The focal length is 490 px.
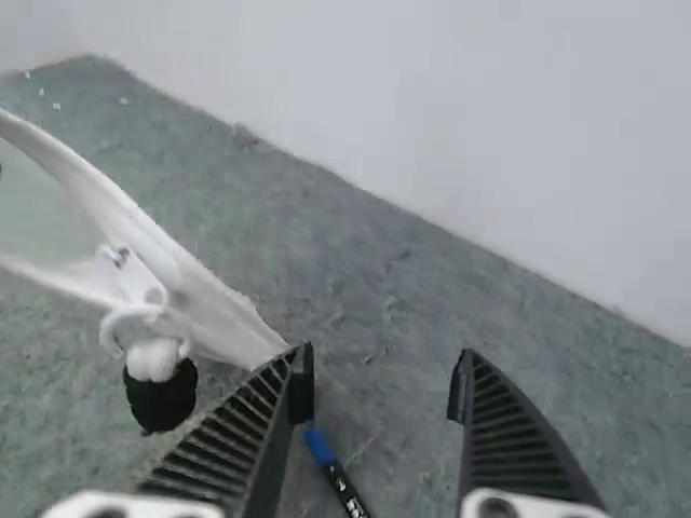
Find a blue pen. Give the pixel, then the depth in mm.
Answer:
(325,454), 281 mm

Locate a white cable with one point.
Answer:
(156,360)

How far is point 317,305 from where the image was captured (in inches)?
14.60

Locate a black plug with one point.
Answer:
[160, 394]

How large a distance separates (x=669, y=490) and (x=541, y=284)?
0.18 meters

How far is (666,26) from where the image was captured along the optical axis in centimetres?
29.8

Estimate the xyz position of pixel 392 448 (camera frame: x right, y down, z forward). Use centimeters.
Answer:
(2.2, 11.4, 29.4)

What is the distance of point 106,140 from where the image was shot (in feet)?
1.61

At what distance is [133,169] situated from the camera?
18.21 inches

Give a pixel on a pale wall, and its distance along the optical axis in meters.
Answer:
[485,130], 0.395 meters

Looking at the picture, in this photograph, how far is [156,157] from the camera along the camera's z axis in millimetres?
483

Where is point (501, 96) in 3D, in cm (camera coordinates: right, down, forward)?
(11.1, -12.5, 37.4)

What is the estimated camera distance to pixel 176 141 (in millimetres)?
507

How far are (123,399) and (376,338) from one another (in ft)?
0.55

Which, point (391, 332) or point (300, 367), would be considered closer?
point (300, 367)

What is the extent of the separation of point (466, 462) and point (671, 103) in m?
0.33

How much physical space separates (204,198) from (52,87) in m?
0.27

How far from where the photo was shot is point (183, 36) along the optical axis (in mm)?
513

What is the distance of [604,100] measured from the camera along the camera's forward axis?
0.34 m

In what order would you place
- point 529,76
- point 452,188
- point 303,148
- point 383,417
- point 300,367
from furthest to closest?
point 303,148 > point 452,188 > point 529,76 > point 383,417 > point 300,367

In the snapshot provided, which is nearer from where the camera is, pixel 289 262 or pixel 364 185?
pixel 289 262
